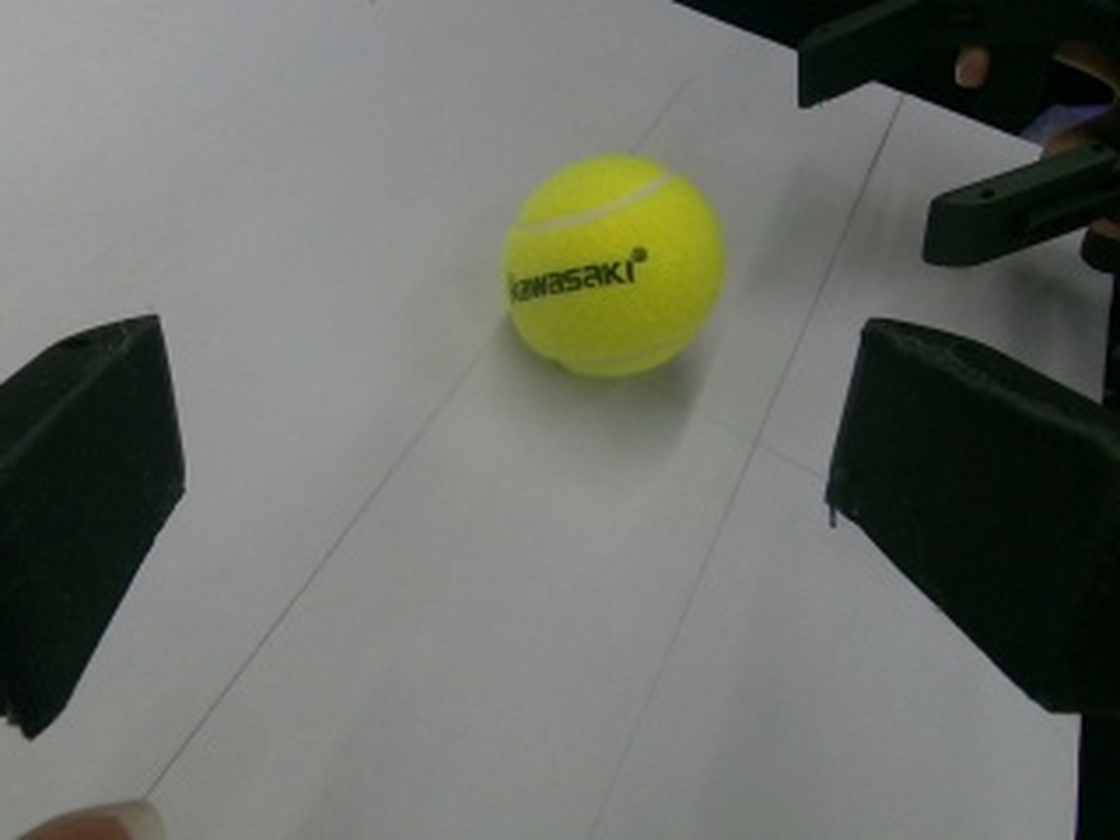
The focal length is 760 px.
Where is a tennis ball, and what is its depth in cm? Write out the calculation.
Pixel: (614, 260)
Edges: (614, 155), (614, 376)
Apparent size = 376 − 155 = 221 px
True size ≈ 6.4 cm
Distance = focal length × true size / apparent size = 760 × 6.4 / 221 = 22.0 cm
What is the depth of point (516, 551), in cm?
21.7
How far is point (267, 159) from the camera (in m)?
0.292
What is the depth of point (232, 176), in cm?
28.4
